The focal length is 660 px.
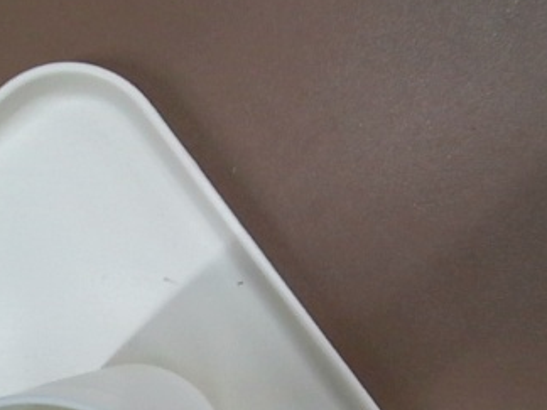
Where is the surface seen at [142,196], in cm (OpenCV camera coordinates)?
(-4.2, -0.2, 21.1)

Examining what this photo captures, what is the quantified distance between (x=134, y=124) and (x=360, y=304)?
0.092 metres

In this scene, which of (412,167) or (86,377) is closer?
(86,377)

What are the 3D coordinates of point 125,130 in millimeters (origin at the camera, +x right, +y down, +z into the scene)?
(-47, -23, 212)

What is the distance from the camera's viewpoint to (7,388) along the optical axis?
211 millimetres

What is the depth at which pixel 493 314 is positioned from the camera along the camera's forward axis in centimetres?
20.6

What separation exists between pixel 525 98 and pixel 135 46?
12.5 cm

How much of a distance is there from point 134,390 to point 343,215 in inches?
3.39

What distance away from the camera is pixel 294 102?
21.4 cm

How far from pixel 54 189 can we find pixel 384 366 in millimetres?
121

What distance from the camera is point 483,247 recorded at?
208mm

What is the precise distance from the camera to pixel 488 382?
205 millimetres

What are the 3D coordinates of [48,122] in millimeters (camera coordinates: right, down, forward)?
(-73, -27, 214)

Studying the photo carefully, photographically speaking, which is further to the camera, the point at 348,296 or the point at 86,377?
the point at 348,296

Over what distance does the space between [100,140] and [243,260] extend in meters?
0.060

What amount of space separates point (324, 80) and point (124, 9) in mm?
69

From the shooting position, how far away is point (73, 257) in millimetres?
212

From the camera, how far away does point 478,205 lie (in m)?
0.209

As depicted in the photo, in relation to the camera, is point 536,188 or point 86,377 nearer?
point 86,377

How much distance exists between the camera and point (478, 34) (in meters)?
0.212

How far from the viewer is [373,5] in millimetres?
214
